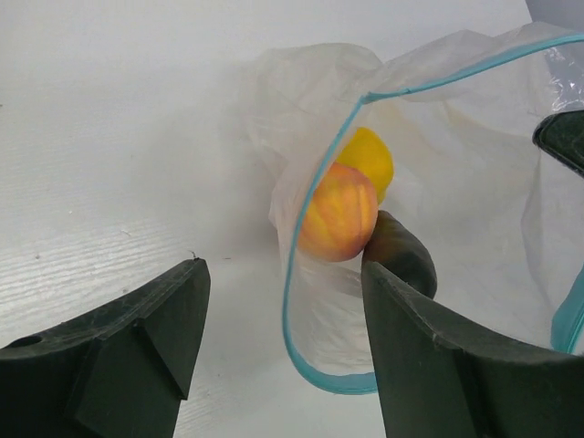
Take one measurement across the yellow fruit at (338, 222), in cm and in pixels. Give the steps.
Real span ≈ 6.7 cm
Edges: (323, 260), (359, 172)
Span in pixels = √((359 − 323)² + (260 − 172)²) = 95 px
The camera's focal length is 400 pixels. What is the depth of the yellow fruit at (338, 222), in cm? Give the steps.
Distance from the camera = focal length × real span ÷ span in pixels = 400 × 6.7 ÷ 95 = 28.2 cm
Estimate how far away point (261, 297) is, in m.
0.37
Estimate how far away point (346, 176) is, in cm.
27.5
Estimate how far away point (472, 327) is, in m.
0.09
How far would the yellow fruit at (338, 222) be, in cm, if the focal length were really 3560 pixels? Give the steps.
Distance from the camera = focal length × real span ÷ span in pixels = 3560 × 6.7 ÷ 95 = 251.1 cm
